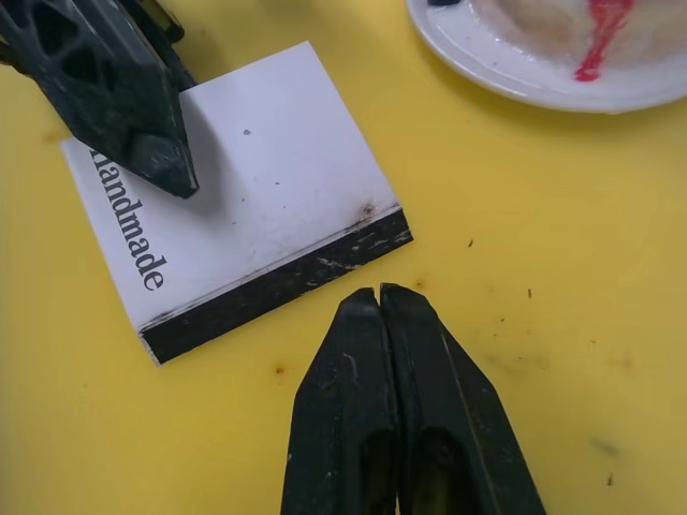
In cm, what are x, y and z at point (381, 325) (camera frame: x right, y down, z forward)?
(0.7, 1.3, 7.7)

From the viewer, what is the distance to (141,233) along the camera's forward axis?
0.121 meters

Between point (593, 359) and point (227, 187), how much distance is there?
120 millimetres

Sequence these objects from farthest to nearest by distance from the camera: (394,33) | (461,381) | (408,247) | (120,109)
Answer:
1. (394,33)
2. (408,247)
3. (120,109)
4. (461,381)

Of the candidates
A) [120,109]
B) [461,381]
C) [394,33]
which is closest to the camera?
[461,381]

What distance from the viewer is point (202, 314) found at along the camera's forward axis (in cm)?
11.8

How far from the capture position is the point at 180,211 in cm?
12.2

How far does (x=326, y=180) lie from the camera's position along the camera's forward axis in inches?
5.01

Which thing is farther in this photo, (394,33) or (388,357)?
(394,33)

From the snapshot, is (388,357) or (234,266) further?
(234,266)

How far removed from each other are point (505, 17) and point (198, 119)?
0.114 meters

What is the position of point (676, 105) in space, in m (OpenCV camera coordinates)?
(0.128, -0.056, 0.158)

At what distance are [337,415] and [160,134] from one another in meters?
0.082

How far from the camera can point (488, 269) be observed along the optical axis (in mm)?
134

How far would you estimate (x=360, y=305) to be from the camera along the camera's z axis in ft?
0.273

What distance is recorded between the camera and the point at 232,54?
167 millimetres

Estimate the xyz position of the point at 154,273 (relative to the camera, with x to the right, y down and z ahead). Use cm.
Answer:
(-5.3, 0.6, 11.8)

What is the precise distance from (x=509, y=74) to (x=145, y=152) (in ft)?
0.409

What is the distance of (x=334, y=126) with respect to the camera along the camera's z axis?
0.441 ft

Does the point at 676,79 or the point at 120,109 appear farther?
the point at 676,79

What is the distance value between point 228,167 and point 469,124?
0.305ft

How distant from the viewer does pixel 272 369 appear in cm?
12.1
